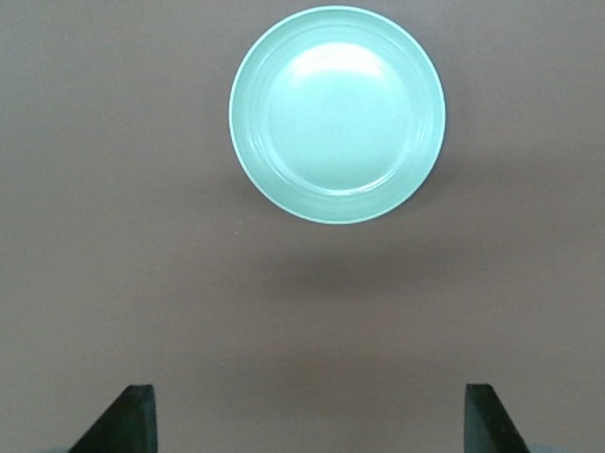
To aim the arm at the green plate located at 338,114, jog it 0.004 m to the right and 0.110 m up.
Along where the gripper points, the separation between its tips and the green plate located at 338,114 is 0.344 m.
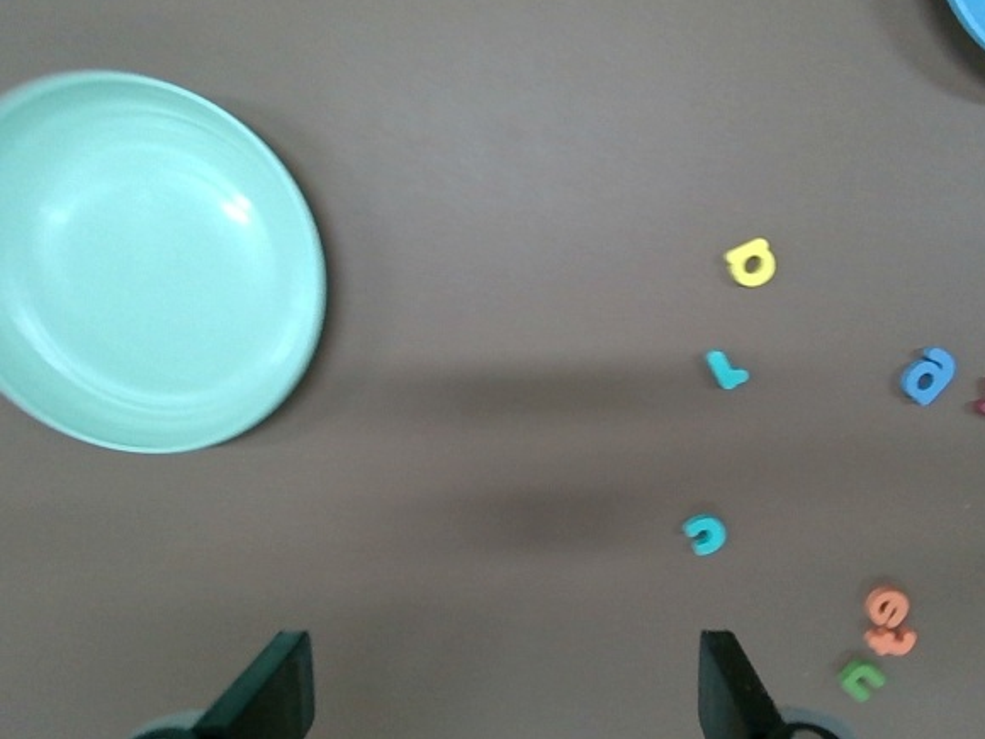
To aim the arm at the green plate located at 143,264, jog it 0.216 m to the left and 0.118 m up.
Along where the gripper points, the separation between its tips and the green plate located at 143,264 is 0.210 m.
